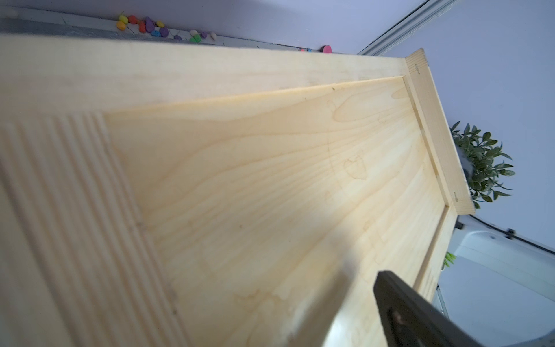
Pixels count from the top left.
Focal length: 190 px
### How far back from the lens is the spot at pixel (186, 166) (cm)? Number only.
6.2

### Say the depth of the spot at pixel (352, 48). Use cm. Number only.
60.5

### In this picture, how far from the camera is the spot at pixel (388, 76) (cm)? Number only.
17.2

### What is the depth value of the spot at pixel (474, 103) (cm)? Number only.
51.2

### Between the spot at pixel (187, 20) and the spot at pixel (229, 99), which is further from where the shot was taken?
spot at pixel (187, 20)

